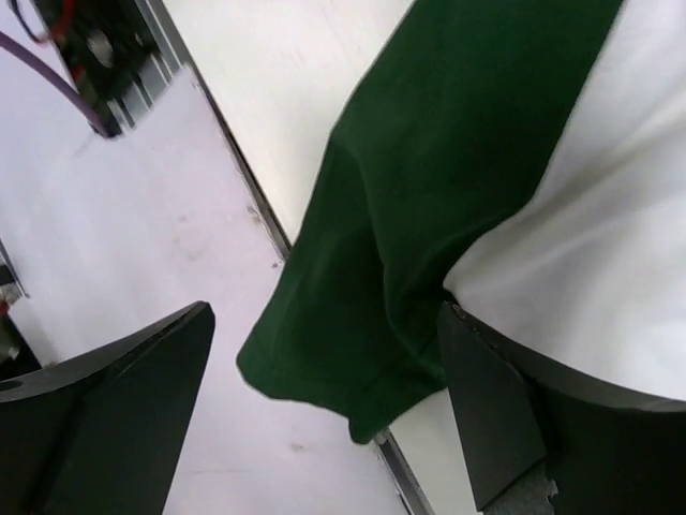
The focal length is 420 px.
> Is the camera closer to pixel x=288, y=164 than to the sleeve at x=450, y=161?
no
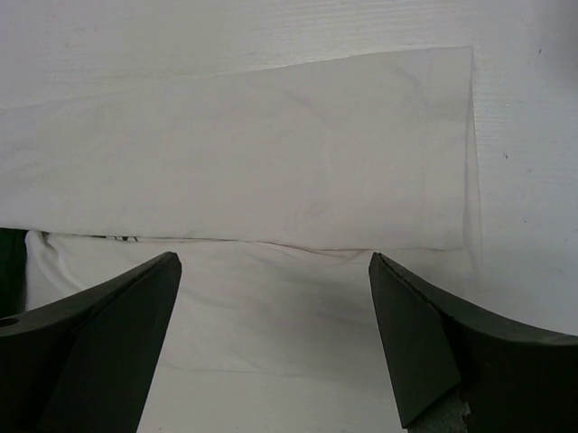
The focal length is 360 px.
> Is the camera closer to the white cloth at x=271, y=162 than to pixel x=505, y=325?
no
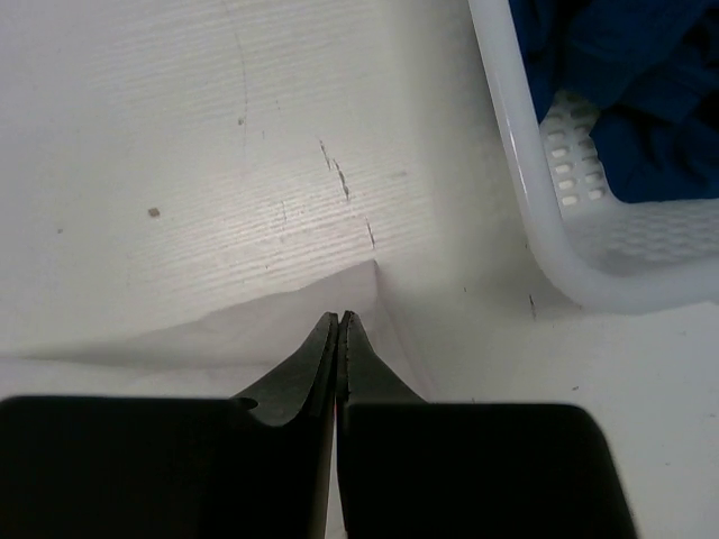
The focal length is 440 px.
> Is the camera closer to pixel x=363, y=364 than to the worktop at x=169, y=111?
yes
